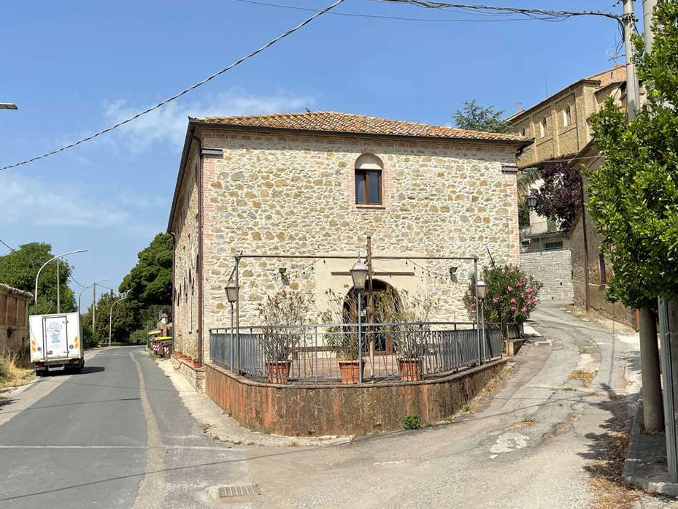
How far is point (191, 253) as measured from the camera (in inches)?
959

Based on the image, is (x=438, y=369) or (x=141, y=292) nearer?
(x=438, y=369)

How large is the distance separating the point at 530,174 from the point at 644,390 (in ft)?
125

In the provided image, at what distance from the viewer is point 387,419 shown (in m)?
11.0

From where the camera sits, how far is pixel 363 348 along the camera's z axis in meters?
12.9

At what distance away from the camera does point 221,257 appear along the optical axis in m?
18.6

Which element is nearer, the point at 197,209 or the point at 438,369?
the point at 438,369

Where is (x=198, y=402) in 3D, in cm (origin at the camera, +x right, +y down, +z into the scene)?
(-343, 362, 1640)

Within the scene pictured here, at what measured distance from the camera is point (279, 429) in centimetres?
1106

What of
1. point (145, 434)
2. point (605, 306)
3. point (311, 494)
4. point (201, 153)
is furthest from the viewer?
point (605, 306)

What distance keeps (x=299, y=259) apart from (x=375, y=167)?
12.4ft

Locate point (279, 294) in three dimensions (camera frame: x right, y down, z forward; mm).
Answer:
(-1641, 1113, 18604)

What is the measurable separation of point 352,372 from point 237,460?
2.49m

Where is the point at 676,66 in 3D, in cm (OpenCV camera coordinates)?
(316, -175, 624)

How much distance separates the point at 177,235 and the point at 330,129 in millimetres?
16419

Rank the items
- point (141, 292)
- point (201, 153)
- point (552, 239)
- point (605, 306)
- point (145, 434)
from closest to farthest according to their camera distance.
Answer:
point (145, 434) < point (201, 153) < point (605, 306) < point (552, 239) < point (141, 292)

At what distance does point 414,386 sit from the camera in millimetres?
11287

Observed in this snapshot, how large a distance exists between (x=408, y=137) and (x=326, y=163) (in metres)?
2.71

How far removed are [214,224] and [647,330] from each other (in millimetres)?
12329

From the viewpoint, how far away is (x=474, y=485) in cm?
764

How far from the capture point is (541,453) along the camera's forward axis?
29.7 feet

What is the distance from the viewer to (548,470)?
812 cm

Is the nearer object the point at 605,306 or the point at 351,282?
the point at 351,282
